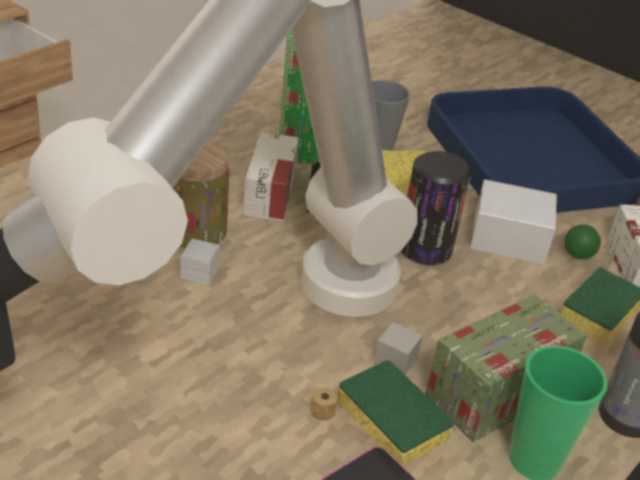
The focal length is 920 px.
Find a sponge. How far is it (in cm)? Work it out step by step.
Pixel: (602, 305)
Opposite edges: (582, 284), (625, 323)
Apparent span = sqrt((625 - 582)**2 + (323 - 284)**2) = 58 px
True span ~ 6.2 cm
Depth = focal length * true span / apparent span = 920 * 6.2 / 58 = 98.3 cm
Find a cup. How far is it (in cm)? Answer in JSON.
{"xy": [551, 416], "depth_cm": 77.6}
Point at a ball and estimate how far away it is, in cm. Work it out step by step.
Pixel: (582, 241)
Opposite edges: (570, 229), (595, 254)
Apparent span = sqrt((595 - 570)**2 + (254 - 229)**2) = 35 px
True span ~ 4.3 cm
Depth = focal length * true span / apparent span = 920 * 4.3 / 35 = 113.0 cm
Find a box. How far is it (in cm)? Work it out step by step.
Pixel: (514, 222)
Opposite edges: (476, 214), (554, 230)
Apparent span = sqrt((554 - 476)**2 + (230 - 214)**2) = 80 px
True span ~ 9.1 cm
Depth = focal length * true span / apparent span = 920 * 9.1 / 80 = 104.7 cm
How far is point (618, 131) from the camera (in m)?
1.387
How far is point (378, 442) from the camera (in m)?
0.847
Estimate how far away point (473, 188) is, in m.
1.218
